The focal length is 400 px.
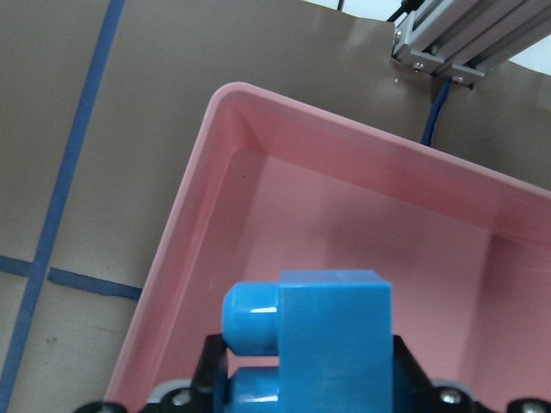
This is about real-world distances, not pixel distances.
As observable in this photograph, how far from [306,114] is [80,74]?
0.18m

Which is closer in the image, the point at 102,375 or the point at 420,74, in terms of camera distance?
the point at 102,375

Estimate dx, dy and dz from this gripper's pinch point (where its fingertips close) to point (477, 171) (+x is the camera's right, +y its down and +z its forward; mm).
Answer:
(80, -74, 24)

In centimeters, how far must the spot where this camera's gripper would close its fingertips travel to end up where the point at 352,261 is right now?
13.1

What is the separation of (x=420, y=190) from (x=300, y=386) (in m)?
0.16

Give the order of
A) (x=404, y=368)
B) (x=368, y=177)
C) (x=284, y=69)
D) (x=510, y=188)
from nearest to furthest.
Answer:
(x=404, y=368) < (x=510, y=188) < (x=368, y=177) < (x=284, y=69)

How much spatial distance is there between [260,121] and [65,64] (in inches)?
6.38

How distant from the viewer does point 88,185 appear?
275 millimetres

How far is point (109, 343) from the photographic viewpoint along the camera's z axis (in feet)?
0.89

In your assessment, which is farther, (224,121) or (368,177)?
(368,177)

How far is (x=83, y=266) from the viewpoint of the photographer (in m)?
0.27

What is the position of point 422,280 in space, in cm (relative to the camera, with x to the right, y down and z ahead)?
(10.4, 5.2, 28.7)

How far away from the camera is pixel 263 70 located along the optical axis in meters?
0.29

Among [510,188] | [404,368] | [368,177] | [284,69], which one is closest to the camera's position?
[404,368]

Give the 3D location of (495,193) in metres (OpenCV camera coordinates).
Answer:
(0.112, -0.008, 0.205)

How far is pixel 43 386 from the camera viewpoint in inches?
10.46

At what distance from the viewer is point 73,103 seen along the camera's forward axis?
0.28m

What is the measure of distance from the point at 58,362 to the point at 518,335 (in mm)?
324

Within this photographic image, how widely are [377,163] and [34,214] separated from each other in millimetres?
229

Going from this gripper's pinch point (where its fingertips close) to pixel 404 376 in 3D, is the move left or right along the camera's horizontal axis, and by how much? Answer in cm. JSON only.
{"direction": "right", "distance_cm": 2.7}

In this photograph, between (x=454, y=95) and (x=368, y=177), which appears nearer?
(x=368, y=177)

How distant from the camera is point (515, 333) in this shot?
0.29 m

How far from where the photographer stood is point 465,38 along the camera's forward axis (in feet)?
0.80

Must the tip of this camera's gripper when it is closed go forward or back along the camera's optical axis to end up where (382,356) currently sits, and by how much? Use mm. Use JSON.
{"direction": "back", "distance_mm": 33}

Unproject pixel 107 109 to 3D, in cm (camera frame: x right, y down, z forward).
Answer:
(-11.9, -6.9, 27.9)

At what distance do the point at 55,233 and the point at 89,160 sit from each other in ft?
0.18

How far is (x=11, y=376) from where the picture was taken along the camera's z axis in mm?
264
